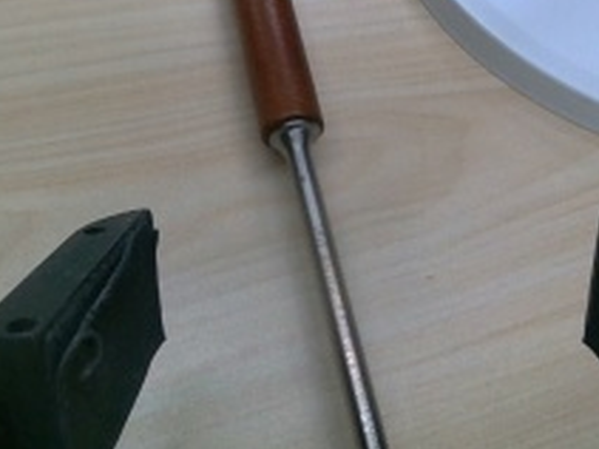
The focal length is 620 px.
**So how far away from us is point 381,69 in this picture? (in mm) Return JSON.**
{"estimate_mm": 197}

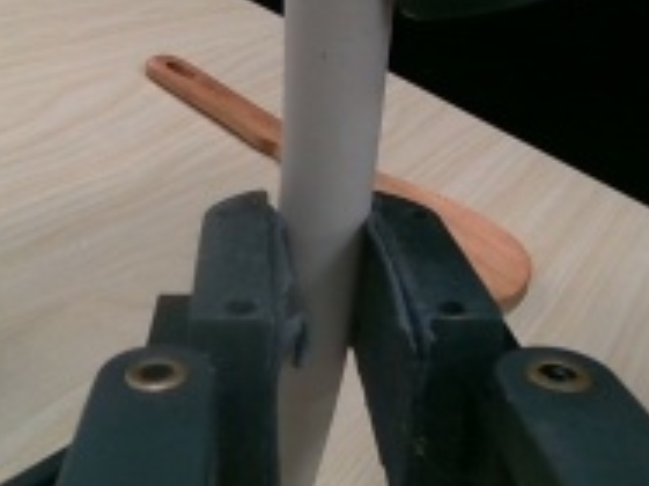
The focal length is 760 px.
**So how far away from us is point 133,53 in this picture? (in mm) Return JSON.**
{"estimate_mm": 407}

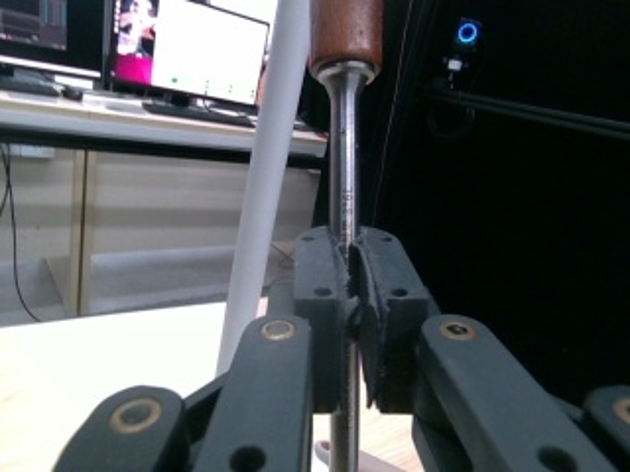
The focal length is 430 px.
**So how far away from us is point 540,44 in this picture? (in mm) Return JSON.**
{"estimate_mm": 1212}

